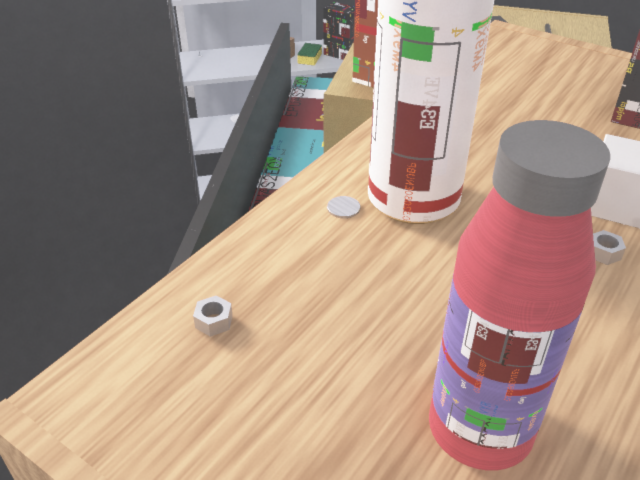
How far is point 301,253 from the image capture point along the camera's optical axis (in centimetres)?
35.3

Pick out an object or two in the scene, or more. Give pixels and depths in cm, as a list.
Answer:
- nut [211,309]: 31.7 cm

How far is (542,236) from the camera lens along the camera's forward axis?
19.0 cm

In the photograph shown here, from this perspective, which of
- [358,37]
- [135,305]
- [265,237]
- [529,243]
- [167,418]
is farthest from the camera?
[358,37]

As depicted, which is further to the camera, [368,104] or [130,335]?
[368,104]

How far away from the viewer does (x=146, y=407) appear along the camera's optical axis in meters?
0.28

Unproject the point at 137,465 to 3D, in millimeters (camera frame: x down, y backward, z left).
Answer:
(87, -258, 70)

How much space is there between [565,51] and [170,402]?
16.91 inches

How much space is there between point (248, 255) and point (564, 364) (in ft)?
0.53

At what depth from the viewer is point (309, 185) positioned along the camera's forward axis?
400 mm

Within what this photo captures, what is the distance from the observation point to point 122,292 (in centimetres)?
204.2

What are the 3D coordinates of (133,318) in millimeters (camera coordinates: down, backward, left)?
(37, -317, 88)

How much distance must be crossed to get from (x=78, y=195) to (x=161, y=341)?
227.1 centimetres

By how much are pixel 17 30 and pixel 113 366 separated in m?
3.77

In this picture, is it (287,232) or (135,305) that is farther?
(287,232)

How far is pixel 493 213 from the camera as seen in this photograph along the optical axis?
0.20 meters

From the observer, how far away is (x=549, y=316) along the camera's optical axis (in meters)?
0.20

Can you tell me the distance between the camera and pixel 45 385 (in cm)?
28.8
